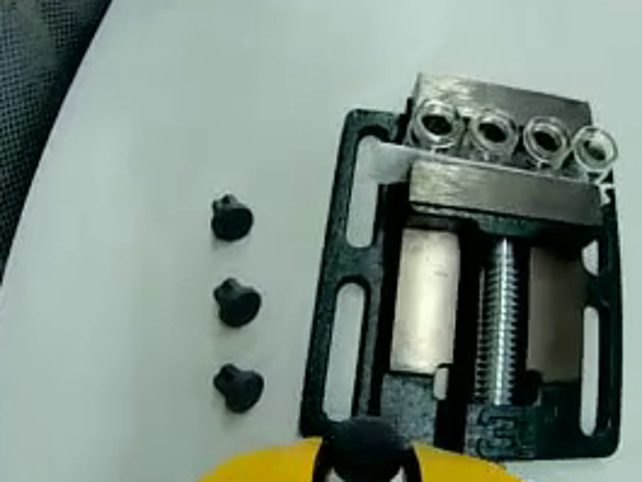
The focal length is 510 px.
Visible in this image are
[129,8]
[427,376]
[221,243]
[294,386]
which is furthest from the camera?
[129,8]

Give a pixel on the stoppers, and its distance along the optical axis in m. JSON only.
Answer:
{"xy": [238, 301], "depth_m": 0.205}

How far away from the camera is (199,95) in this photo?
0.254 metres

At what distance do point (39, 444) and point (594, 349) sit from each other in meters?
0.253

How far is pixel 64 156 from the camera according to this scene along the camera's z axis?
24.4cm

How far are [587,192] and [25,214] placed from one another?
26.2cm

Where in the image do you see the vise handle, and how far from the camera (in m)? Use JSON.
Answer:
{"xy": [362, 451], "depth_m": 0.118}

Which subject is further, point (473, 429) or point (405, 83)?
point (405, 83)

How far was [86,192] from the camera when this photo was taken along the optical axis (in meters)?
0.237

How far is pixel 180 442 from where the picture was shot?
7.80 inches

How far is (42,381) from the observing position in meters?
0.206

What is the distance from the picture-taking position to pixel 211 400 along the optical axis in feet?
0.669

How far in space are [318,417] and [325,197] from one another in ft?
0.319

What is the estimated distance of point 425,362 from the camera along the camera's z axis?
0.184 m

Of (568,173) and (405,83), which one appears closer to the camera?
(568,173)

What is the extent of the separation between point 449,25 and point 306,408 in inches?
8.53

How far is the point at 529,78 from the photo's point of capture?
25.5cm

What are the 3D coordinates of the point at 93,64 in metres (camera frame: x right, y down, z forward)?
(-0.133, -0.099, 0.264)

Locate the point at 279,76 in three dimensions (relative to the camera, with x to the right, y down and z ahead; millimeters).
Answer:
(-22, -85, 257)

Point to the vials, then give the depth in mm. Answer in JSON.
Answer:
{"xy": [495, 132], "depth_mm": 188}
